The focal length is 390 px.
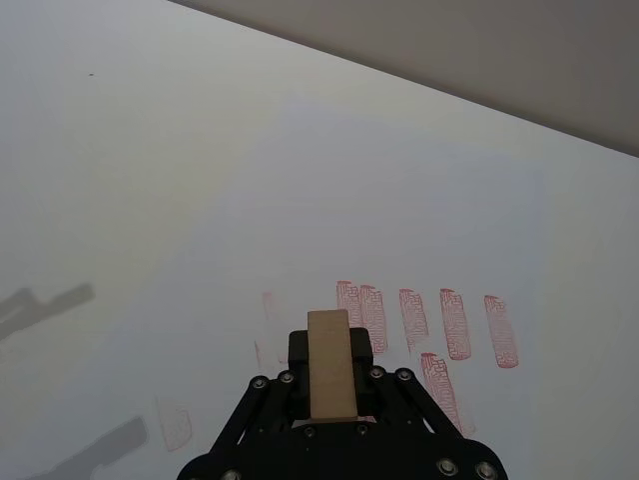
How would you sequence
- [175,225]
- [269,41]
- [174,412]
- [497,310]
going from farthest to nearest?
1. [269,41]
2. [175,225]
3. [497,310]
4. [174,412]

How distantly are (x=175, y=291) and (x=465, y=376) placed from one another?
16.3 centimetres

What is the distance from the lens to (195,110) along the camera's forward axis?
12.10 inches

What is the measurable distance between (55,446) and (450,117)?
32.2cm

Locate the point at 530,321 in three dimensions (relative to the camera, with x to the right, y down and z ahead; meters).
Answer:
(0.119, 0.045, 0.219)

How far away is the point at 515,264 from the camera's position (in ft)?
0.78

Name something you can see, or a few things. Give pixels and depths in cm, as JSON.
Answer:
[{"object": "stamp", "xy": [329, 365], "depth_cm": 15.4}]

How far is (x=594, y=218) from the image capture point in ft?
0.85

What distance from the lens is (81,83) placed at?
1.058 feet

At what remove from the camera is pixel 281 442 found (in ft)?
0.37

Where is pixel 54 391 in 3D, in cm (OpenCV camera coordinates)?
(-12.7, 7.3, 18.8)

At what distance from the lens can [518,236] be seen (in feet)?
0.82

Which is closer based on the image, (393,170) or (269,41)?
(393,170)

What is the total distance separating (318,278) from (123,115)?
8.07 inches

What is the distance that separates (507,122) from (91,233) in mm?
311

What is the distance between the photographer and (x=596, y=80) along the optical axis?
276mm

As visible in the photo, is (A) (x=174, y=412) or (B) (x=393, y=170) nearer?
(A) (x=174, y=412)

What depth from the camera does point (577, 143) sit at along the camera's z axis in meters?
0.30
